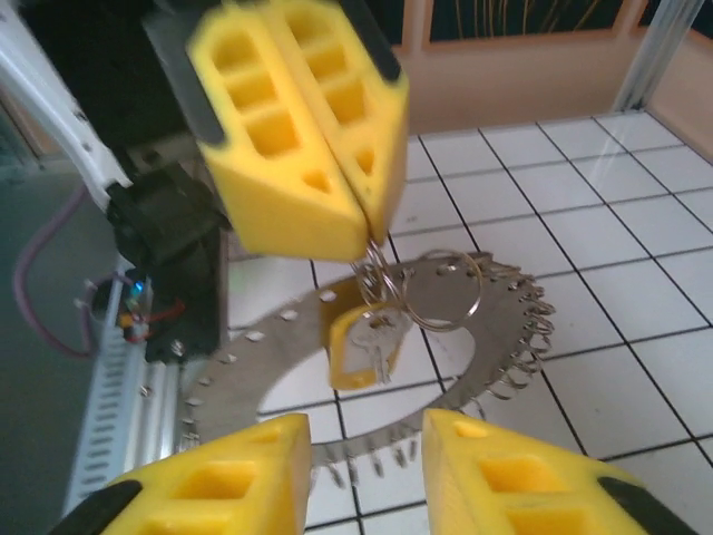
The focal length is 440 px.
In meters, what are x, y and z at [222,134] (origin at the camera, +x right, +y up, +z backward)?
(-0.028, 0.029, -0.093)

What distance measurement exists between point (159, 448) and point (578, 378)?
39.1cm

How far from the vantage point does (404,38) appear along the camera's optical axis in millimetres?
652

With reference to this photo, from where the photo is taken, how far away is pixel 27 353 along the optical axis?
0.442m

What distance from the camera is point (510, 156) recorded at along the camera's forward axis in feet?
2.163

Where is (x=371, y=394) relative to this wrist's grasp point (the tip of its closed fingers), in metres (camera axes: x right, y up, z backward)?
(0.012, -0.080, -0.320)

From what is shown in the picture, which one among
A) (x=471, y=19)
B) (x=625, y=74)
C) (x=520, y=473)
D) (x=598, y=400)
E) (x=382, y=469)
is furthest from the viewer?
(x=625, y=74)

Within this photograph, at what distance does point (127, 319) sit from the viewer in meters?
0.457

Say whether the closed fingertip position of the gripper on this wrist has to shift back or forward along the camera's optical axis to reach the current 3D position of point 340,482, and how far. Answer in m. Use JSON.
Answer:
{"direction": "forward", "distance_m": 0.263}

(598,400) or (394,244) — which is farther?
(394,244)

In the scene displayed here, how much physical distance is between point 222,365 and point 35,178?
67.9cm

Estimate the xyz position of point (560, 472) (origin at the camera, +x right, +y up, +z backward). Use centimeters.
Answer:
(3.0, -3.0, -6.4)

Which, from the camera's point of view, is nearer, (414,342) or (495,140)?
(414,342)

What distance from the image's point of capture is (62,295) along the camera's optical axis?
0.491 m

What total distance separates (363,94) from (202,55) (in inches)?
1.47

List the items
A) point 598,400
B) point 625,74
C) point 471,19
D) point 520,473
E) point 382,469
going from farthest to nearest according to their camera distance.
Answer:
point 625,74, point 471,19, point 598,400, point 382,469, point 520,473

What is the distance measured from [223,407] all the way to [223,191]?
0.228 ft

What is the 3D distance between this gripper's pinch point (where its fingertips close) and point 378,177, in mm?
55

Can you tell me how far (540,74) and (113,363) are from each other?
75.8cm

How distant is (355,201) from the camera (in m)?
0.094

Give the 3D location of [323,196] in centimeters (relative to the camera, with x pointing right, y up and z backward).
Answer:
(-0.7, 1.6, -9.2)

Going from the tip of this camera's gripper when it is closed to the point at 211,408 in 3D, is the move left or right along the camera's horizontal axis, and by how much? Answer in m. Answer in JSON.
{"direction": "left", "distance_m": 0.046}

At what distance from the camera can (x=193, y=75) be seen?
0.319ft

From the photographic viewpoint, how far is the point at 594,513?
0.182 ft

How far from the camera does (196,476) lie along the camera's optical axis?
0.228 ft

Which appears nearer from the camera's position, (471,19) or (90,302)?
(90,302)

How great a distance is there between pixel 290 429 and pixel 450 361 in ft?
1.228
